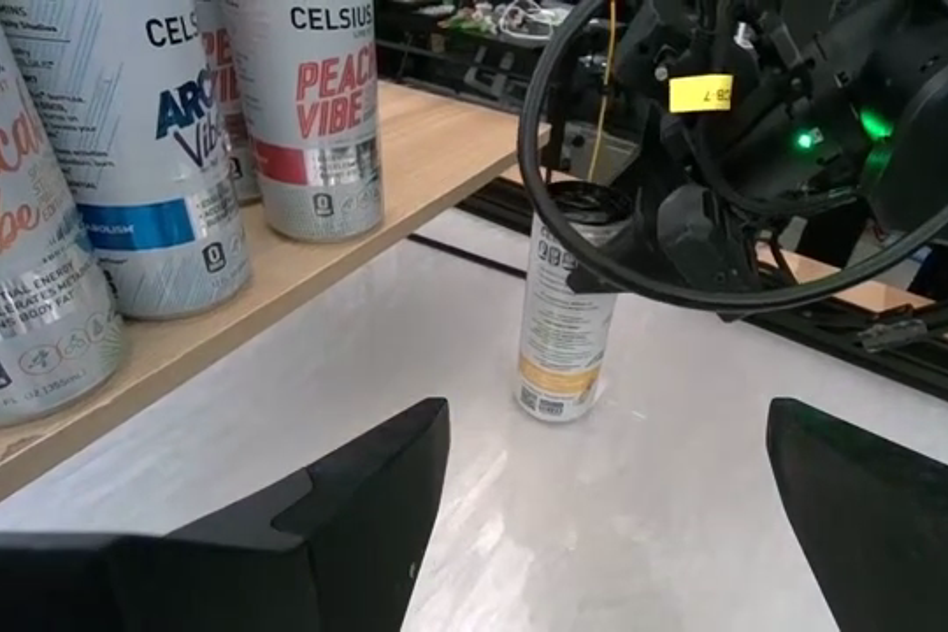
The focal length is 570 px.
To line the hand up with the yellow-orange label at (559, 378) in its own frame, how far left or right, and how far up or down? 0.007 m left / 0.105 m down.
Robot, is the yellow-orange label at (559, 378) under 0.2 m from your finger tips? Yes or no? No.
